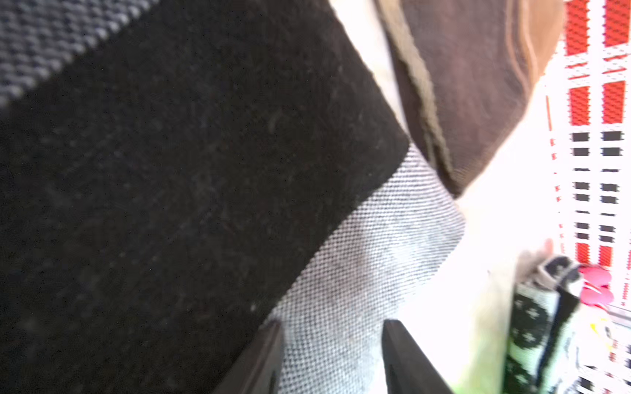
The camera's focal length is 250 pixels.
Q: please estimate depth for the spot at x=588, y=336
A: ~45.8 cm
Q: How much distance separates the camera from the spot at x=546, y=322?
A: ~28.8 cm
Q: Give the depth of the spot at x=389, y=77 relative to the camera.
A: ~13.3 cm
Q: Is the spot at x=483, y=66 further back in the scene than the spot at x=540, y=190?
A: no
